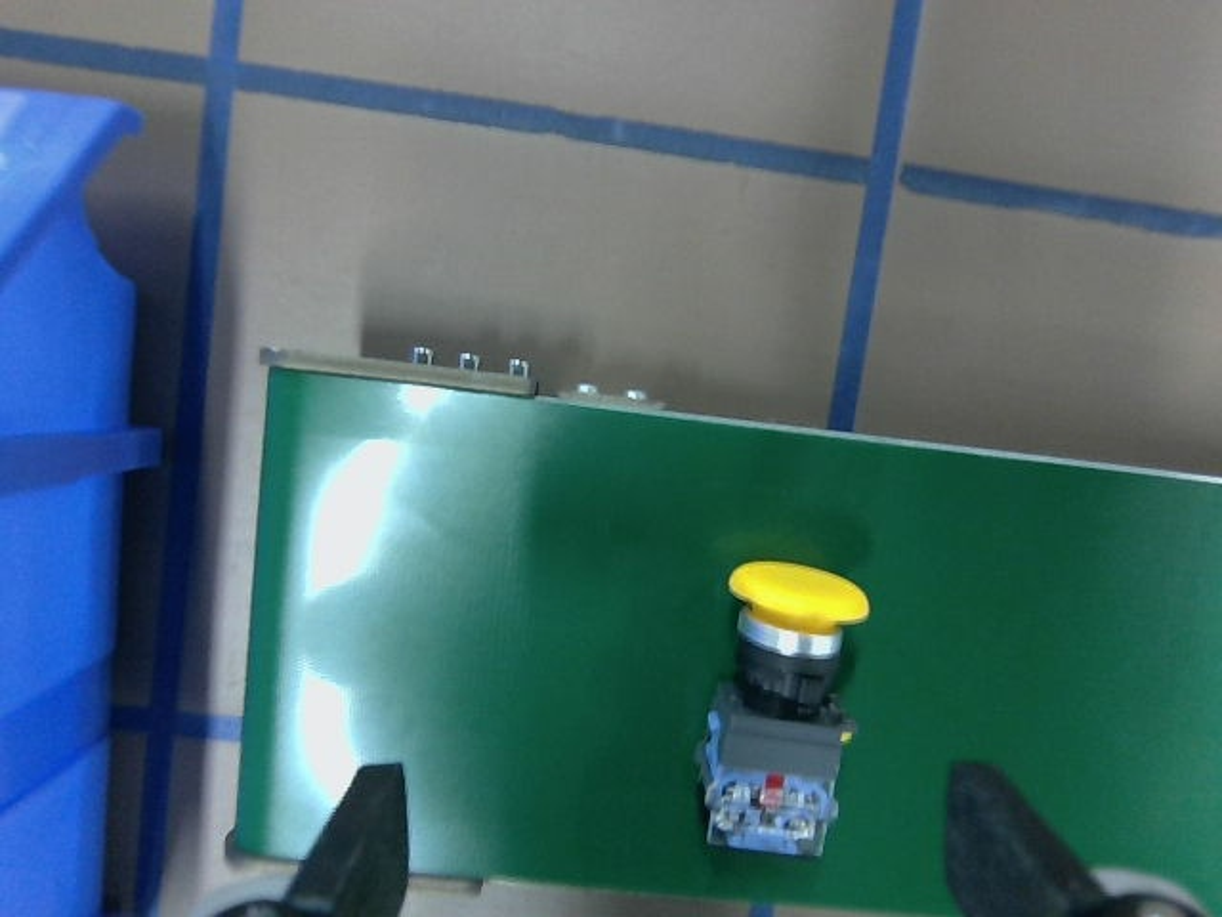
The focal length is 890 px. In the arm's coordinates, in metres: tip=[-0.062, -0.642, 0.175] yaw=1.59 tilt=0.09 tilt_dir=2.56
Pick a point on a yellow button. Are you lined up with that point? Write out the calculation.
Yellow button: pixel (791, 597)
Going straight down, the gripper lands at: (642, 635)
Error right in the image ≈ 0.043 m
Error up in the image ≈ 0.013 m
Image right, in the arm's axes = (cos(yaw), sin(yaw)) = (cos(1.59), sin(1.59)) = (-0.019, 1.000)
Image up, in the arm's axes = (-sin(yaw), cos(yaw)) = (-1.000, -0.019)
Move = error right · image right + error up · image up = 0.043 · (-0.019, 1.000) + 0.013 · (-1.000, -0.019) = (-0.014, 0.043) m
Target = tip + move = (-0.062, -0.642) + (-0.014, 0.043) = (-0.076, -0.599) m
Distance to move = √((-0.014)² + 0.043²) = 0.045 m
Lined up (within 0.02 m)? 0.045 ≥ 0.02, so no
